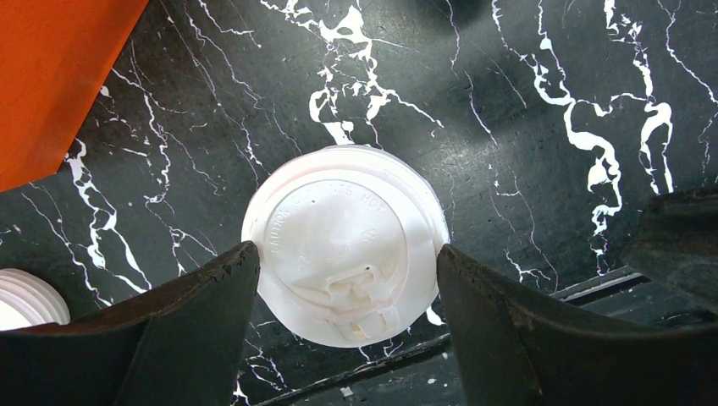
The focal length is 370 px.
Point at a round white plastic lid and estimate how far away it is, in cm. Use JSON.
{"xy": [345, 224], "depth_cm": 14.2}
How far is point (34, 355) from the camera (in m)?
0.046
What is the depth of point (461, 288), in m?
0.114
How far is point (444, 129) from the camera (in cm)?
24.8
